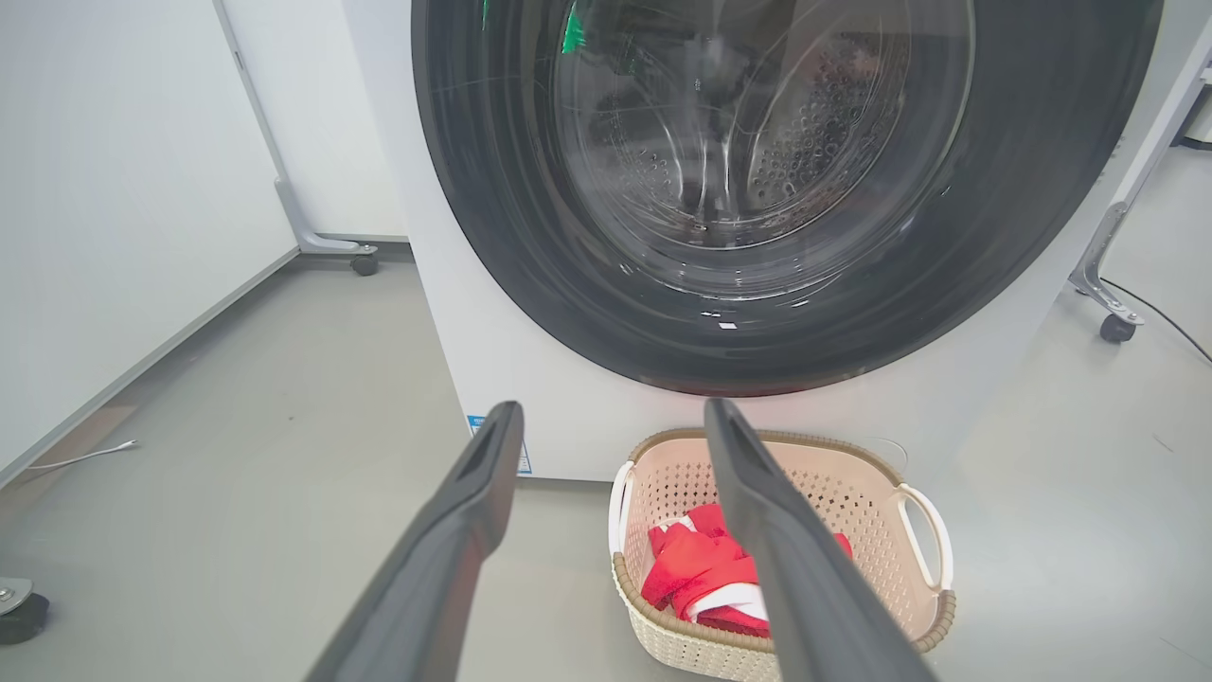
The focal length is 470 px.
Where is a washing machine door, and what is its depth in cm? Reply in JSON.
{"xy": [531, 238], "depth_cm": 37.1}
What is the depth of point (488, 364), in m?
0.480
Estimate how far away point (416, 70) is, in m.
0.306
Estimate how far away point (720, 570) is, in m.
0.388
